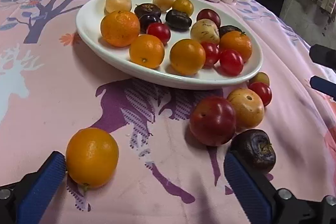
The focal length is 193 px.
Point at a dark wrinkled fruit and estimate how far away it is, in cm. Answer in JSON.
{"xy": [255, 149], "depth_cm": 13.8}
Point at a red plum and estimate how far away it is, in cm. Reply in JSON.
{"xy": [213, 120], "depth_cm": 14.2}
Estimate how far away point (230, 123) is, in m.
0.141
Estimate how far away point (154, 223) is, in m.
0.113
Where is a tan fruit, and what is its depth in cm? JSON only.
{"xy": [246, 108], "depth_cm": 16.1}
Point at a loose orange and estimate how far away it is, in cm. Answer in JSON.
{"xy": [92, 157], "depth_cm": 11.3}
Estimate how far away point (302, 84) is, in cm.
24.2
